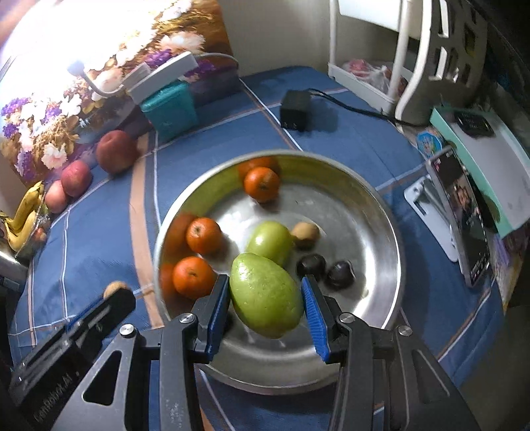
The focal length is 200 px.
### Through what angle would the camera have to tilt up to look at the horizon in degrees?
about 61°

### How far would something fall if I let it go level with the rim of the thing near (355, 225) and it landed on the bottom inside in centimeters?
about 3.1 cm

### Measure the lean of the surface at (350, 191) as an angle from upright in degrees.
about 32°

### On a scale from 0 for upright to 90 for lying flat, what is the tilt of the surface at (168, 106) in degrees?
about 2°

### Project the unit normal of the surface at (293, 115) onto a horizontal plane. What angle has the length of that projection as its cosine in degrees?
about 4°

